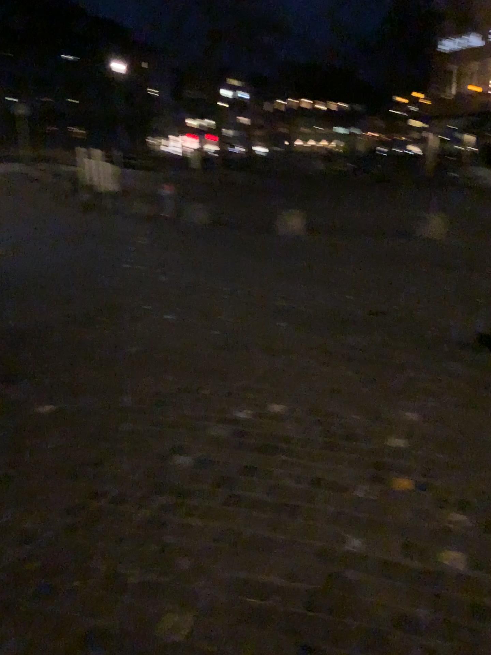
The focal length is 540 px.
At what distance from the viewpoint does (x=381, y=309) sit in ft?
14.8

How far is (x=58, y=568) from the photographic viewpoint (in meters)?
1.77

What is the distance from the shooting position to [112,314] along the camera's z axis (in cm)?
458

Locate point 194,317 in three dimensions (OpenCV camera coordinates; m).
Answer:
(-0.41, -0.02, 4.46)

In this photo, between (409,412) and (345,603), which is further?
(409,412)

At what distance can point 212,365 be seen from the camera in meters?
3.44

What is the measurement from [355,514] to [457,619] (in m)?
0.51

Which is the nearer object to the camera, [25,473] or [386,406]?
[25,473]

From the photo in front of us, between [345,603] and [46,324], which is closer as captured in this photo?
[345,603]

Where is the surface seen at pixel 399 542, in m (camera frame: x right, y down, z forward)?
(0.52, 0.75, 1.84)

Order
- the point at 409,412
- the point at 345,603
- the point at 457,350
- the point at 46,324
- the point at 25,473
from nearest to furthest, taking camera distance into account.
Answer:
the point at 345,603 → the point at 25,473 → the point at 409,412 → the point at 457,350 → the point at 46,324

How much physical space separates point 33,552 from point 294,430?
1.26 metres

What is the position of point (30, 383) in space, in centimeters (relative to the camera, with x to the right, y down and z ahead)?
(-129, 38, 328)

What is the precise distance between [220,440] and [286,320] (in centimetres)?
190

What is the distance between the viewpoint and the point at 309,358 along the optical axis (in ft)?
11.5

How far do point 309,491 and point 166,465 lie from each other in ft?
2.10

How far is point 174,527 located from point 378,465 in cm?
89

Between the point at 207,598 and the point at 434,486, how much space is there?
3.36 ft

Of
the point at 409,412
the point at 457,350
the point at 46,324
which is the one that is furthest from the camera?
the point at 46,324

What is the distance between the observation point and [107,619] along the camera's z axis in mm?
1560

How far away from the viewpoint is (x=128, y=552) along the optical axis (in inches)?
72.2

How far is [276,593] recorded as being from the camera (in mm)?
1643

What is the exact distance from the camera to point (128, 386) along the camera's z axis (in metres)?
3.19
